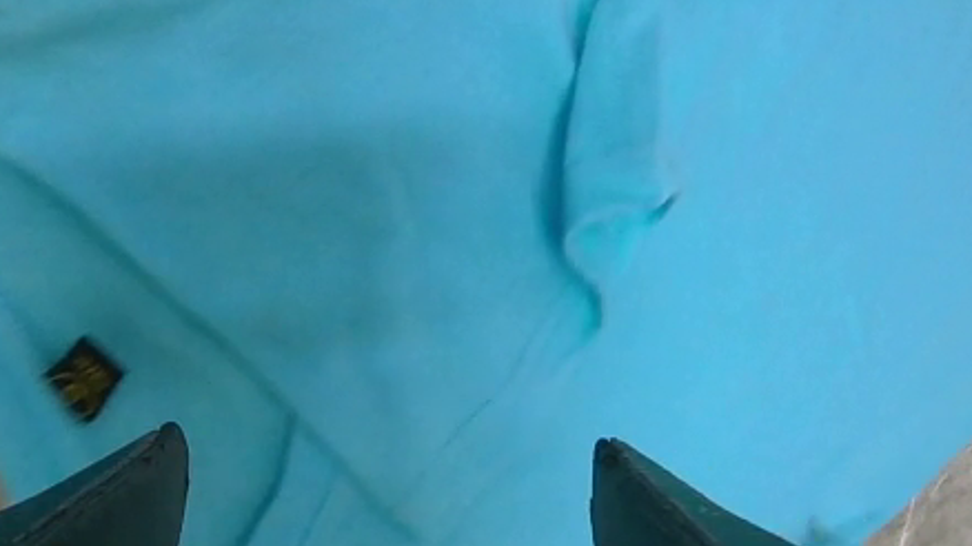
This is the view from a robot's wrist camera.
Question: Horizontal direction for moving the small black label to the teal cloth at (447, 152)? (left/right)
Answer: Right.

Question: Is the small black label narrower than 3 cm or not? Return a boolean.
Answer: True

Question: With respect to the picture, does the teal cloth at (447, 152) head down or up to reach the small black label?
Answer: Down.

